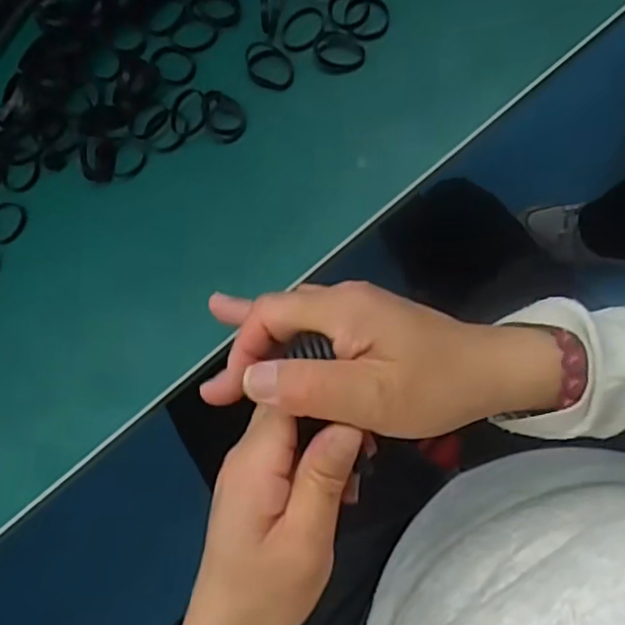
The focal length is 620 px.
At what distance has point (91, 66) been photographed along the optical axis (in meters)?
0.38

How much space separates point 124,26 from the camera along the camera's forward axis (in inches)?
15.13

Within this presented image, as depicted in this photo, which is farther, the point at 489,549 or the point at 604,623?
the point at 489,549

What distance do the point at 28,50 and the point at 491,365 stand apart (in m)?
0.34

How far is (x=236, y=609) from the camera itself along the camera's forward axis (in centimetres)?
24.3

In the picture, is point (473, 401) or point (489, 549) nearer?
point (473, 401)

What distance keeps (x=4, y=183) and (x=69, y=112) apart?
0.06 meters

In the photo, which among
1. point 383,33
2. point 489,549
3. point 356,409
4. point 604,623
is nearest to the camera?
point 604,623

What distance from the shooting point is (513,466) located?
394 millimetres

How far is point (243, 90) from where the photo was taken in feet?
1.21

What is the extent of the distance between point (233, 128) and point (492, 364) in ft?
0.69

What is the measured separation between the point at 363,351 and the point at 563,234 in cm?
79.7

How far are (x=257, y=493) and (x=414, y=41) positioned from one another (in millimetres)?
267

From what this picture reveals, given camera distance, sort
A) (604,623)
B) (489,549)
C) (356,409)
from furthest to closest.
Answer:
(489,549)
(356,409)
(604,623)

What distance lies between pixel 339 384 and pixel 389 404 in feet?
0.07

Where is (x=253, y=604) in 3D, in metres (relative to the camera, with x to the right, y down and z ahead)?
(-0.023, 0.115, 0.245)

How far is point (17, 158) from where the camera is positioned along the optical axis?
38.3cm

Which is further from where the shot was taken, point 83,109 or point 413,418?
point 83,109

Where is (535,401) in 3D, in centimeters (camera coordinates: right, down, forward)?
(9.4, 3.8, 26.2)

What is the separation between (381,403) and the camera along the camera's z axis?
24.3 cm

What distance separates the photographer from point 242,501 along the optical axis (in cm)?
25.2

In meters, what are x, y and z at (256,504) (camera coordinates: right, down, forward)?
(-0.022, 0.077, 0.249)

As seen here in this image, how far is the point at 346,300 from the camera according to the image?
25.8 centimetres
